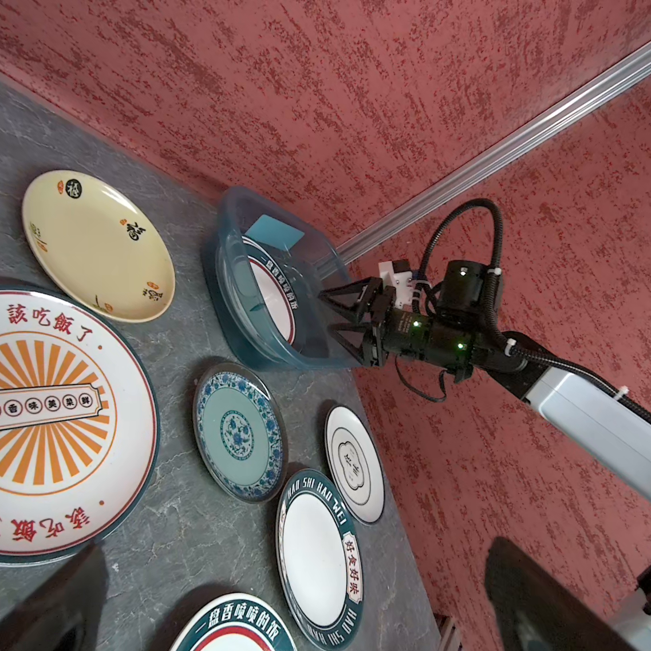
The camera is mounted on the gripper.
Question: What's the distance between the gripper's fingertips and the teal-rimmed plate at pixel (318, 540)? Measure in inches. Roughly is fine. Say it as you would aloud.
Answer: seventeen inches

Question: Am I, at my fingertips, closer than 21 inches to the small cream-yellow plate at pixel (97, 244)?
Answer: yes

